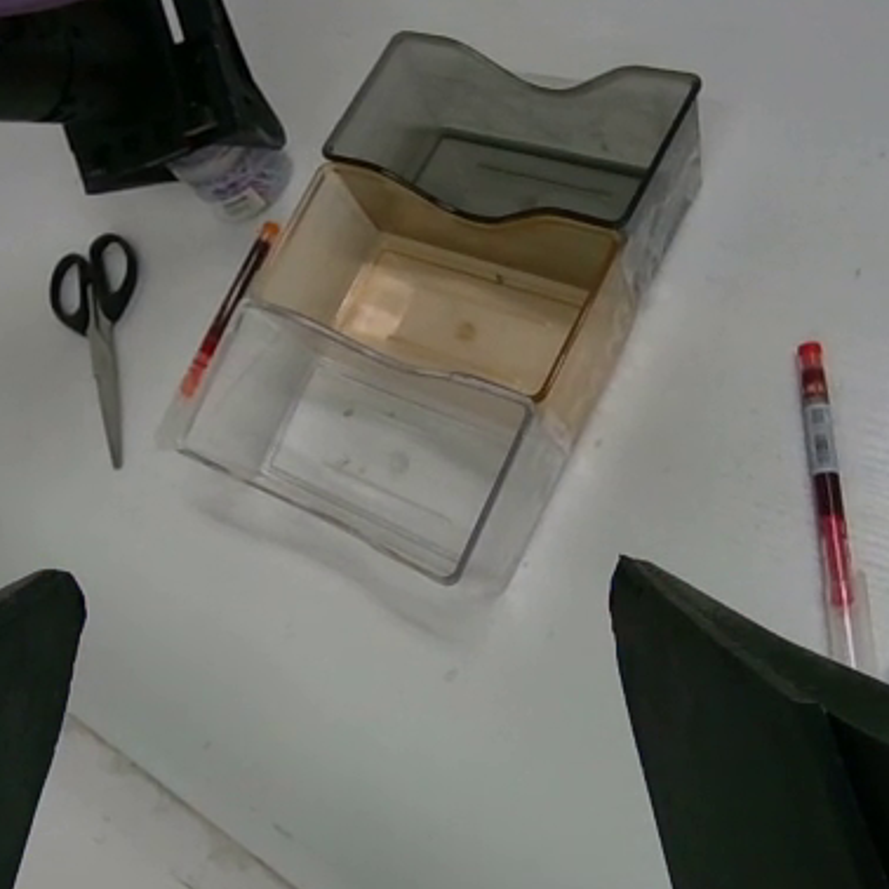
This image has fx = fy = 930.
What's the camera depth reading for the red pen at pixel (845, 589) in cm?
35.6
Work out how far left or right the red pen at pixel (845, 589) is from the claw. Answer in cm. Count right as positive.
18.7
